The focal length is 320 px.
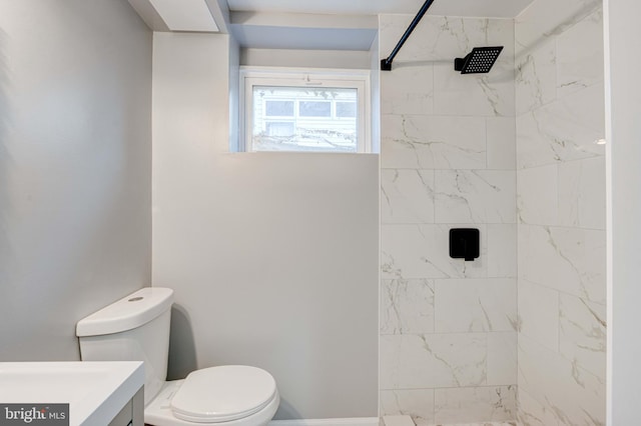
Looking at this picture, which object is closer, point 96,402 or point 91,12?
point 96,402

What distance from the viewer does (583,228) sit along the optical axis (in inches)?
52.3

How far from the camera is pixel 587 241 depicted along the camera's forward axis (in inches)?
51.6

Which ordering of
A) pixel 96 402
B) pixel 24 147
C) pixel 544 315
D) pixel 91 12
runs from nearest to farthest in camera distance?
pixel 96 402
pixel 24 147
pixel 91 12
pixel 544 315

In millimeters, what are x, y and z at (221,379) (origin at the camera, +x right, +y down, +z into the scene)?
(-427, 721, 1384)

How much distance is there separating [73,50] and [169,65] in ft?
2.03

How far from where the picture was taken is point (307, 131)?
77.2 inches

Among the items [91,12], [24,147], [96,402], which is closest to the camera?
[96,402]

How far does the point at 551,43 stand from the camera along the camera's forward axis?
1488mm

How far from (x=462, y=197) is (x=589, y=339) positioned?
803mm

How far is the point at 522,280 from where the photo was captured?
170 centimetres

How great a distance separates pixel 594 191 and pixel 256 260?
1.52 metres

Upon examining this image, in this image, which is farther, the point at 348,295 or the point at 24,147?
the point at 348,295

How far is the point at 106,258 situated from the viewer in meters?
1.27

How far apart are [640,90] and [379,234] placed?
121 centimetres

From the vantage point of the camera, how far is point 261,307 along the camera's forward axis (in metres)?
1.68

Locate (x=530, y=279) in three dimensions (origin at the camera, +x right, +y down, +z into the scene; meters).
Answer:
(1.08, 0.34, 1.64)

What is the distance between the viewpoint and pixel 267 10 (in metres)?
1.69

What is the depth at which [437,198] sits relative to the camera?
1715 mm

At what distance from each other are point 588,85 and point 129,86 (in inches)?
76.7

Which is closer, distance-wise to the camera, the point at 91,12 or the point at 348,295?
the point at 91,12

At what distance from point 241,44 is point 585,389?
2411 mm

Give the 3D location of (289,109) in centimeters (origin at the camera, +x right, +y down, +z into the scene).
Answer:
(-19, -64, 197)
